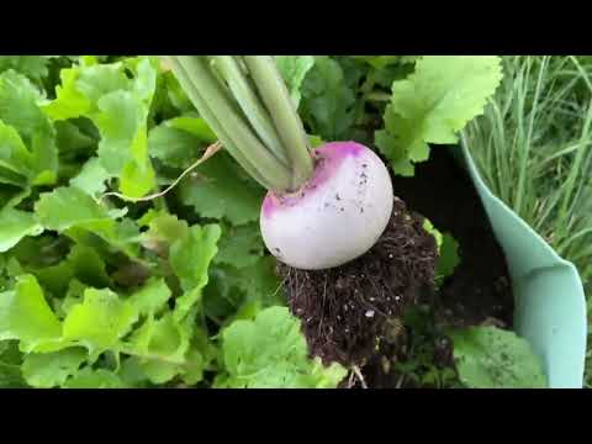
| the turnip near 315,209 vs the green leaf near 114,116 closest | The turnip. |
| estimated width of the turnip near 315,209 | 8.0 cm. |
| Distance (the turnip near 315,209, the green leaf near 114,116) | 17.2 cm. |
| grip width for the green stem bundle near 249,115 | 4.6 cm. |
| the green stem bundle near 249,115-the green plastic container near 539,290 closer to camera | The green stem bundle. |
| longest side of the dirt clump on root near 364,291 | 10.1 cm. |
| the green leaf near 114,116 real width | 6.4 cm. |
